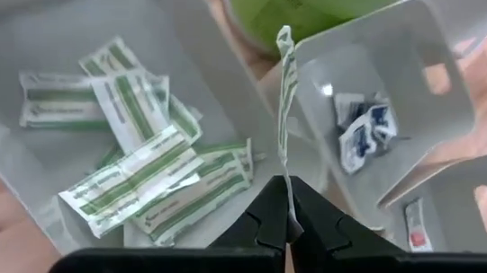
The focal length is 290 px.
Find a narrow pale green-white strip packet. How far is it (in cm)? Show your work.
Position in the image: (116, 191)
Edges: (120, 160), (147, 204)
Size in the image = √((147 - 120)² + (204 - 160)²) = 52 px
Real size ≈ 3.2 cm
Depth = focal length × real size / size in the image = 290 × 3.2 / 52 = 17.8 cm
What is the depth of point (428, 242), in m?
0.333
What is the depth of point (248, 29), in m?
0.241
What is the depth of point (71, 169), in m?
0.182
